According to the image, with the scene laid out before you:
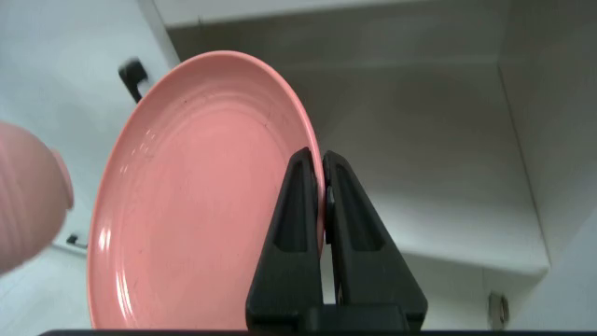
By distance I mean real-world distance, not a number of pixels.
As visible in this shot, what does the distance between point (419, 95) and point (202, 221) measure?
1.781ft

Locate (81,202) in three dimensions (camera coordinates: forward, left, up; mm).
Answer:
(619, 441, -71)

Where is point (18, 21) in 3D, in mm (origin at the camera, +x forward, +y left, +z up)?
(301, 276, 144)

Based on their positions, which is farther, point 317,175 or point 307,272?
point 317,175

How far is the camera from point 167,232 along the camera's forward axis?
17.3 centimetres

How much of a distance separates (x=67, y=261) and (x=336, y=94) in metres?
1.032

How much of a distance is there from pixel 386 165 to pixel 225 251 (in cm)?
37.2

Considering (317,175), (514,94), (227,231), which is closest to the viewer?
(317,175)

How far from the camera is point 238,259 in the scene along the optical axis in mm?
146

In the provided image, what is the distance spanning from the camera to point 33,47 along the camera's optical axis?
321 millimetres

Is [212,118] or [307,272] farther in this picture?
[212,118]

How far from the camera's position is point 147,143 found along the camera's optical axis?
0.183 meters

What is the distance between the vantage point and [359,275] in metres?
0.072

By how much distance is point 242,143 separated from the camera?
15.4cm

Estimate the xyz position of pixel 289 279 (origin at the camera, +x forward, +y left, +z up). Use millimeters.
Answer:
(70, 2, -26)

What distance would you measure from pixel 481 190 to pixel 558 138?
10.5 cm

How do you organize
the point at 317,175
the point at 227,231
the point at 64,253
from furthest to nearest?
the point at 64,253 > the point at 227,231 > the point at 317,175

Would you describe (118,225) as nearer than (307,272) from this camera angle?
No

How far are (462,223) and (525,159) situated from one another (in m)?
0.146

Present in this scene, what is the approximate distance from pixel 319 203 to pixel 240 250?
0.208 feet

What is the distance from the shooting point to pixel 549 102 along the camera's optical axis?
365 mm

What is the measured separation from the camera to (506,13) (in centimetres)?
56.3

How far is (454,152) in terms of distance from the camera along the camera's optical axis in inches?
18.38
